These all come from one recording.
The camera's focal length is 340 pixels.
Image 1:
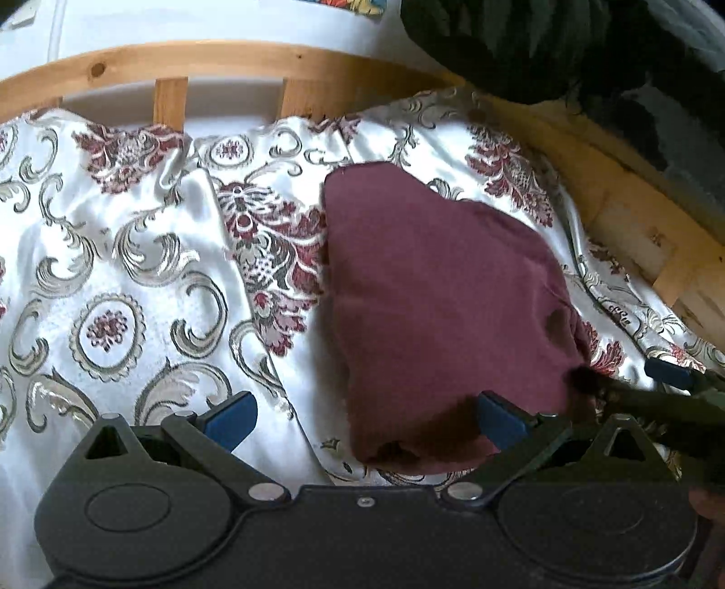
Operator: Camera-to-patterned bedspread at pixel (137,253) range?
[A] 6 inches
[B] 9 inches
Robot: B
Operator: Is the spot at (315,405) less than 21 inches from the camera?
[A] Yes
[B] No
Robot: A
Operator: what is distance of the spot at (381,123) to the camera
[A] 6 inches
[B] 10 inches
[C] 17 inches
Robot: C
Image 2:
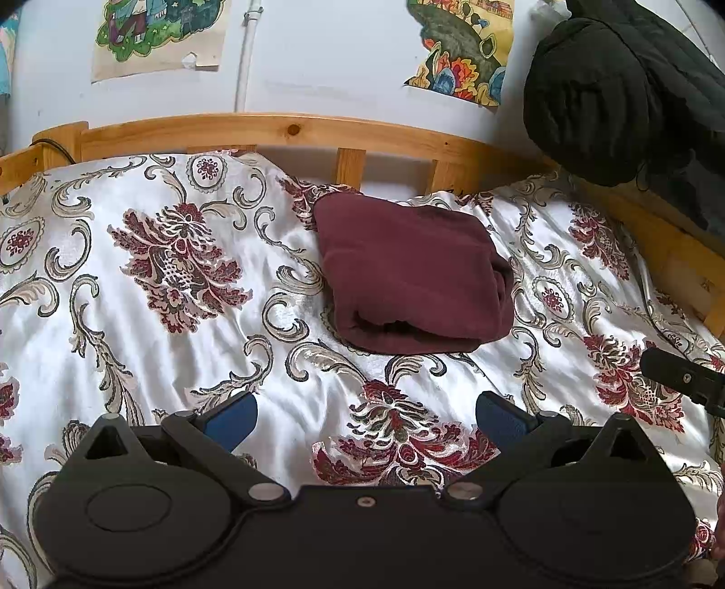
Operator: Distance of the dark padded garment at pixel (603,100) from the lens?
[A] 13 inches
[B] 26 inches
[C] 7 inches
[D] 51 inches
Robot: A
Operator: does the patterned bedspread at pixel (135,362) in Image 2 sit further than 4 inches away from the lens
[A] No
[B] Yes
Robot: B
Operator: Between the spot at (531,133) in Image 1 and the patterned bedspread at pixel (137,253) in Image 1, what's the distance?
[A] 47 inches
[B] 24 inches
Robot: B
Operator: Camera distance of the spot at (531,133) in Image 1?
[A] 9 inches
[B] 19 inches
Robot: B
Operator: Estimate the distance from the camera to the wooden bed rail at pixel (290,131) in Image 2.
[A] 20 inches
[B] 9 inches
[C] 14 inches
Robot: A
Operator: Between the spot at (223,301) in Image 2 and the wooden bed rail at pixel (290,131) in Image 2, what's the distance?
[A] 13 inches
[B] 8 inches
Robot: A
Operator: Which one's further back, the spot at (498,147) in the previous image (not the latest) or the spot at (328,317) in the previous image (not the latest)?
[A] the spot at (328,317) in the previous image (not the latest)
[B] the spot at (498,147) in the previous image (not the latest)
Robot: B
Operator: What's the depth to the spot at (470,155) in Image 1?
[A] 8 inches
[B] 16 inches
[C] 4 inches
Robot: B
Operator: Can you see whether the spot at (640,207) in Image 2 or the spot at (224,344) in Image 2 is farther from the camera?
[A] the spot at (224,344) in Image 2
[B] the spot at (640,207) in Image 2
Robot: B
